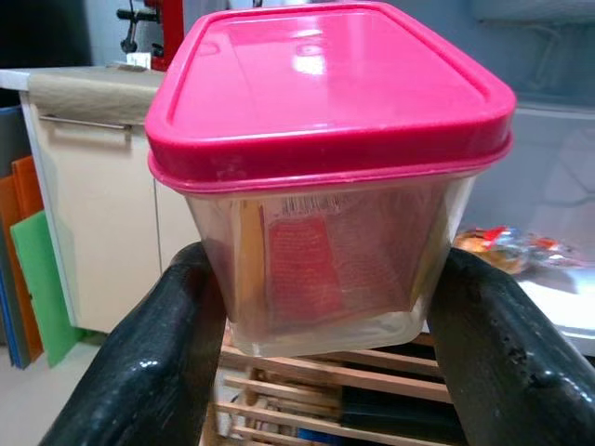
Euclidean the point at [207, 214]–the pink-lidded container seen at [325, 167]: 2.3 centimeters
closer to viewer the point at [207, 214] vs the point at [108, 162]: the point at [207, 214]
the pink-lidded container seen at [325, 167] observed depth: 6.0 centimeters
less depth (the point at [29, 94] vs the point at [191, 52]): the point at [191, 52]
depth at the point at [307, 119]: 6.0 centimeters
